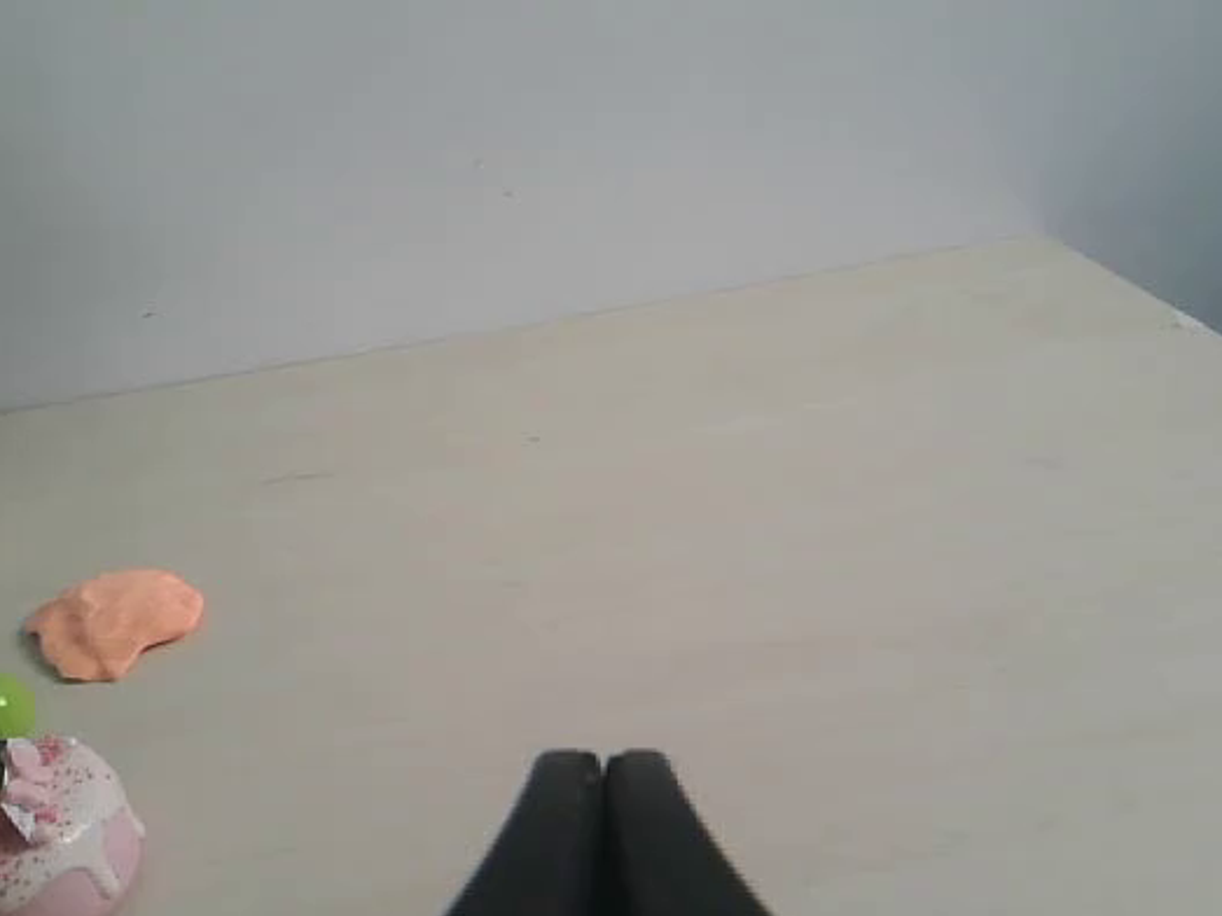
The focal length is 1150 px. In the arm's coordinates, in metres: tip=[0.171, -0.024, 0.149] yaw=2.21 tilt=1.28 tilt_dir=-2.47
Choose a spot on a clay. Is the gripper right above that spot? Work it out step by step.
Clay: pixel (117, 622)
Where the gripper would land: below the image
Offset right in the image ~ -0.207 m
Offset up in the image ~ 0.268 m
Image right, in the arm's axes = (cos(yaw), sin(yaw)) = (cos(2.21), sin(2.21)) = (-0.597, 0.803)
Image up, in the arm's axes = (-sin(yaw), cos(yaw)) = (-0.803, -0.597)
Move = offset right * image right + offset up * image up = -0.207 * (-0.597, 0.803) + 0.268 * (-0.803, -0.597) = (-0.092, -0.326) m
Goal = tip + move = (0.171, -0.024) + (-0.092, -0.326) = (0.079, -0.350) m
Length of the move = sqrt((-0.092)**2 + (-0.326)**2) = 0.339 m
Lined up (within 0.02 m)? 0.339 >= 0.02, so no
